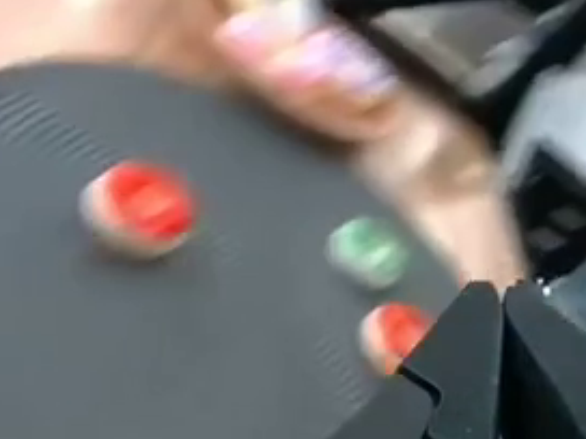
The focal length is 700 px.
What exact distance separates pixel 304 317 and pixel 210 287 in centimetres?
5.8

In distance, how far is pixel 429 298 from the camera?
0.494 metres

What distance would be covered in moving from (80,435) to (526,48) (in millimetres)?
638

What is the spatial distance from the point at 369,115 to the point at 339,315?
236 mm

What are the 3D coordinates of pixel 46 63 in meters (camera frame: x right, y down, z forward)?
(-0.135, -0.088, 0.427)

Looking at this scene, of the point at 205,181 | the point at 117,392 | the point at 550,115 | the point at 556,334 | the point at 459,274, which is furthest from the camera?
the point at 550,115

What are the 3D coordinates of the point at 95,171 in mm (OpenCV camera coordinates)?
(-99, -25, 390)

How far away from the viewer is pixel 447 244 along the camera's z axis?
22.37 inches

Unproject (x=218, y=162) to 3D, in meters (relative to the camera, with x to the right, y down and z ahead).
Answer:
(-0.044, -0.036, 0.457)

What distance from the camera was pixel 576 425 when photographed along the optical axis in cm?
6.0

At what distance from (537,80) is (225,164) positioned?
1.478 feet

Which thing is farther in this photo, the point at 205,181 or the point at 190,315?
the point at 205,181

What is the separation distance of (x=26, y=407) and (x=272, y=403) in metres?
0.110

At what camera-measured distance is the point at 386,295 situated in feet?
1.519

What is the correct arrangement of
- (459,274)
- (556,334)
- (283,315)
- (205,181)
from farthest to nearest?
(459,274)
(205,181)
(283,315)
(556,334)

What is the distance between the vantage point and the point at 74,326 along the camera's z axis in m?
0.317

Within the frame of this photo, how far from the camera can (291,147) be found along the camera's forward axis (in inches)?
20.67

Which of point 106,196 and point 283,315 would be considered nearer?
point 106,196

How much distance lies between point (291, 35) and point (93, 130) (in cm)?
22.1

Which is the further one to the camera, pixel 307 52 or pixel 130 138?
pixel 307 52

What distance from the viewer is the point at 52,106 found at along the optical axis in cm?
40.6

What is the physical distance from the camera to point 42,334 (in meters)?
0.306

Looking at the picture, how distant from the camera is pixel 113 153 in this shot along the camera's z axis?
40.8 centimetres
